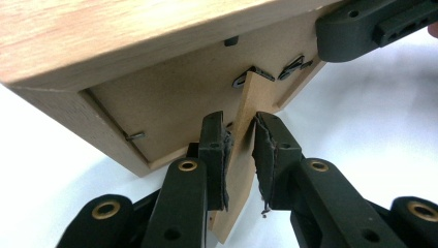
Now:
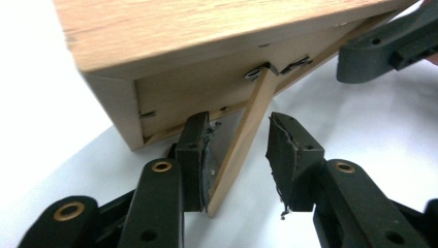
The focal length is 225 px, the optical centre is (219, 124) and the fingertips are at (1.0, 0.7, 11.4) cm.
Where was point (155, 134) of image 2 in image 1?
[159, 157]
